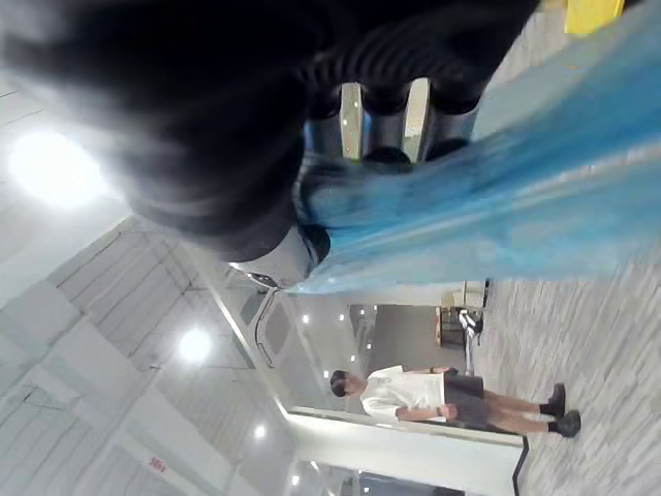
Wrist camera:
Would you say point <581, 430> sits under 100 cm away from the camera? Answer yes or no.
No.
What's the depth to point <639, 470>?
120.9 cm.
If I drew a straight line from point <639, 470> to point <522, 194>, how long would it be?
Somewhere around 187.3 cm.
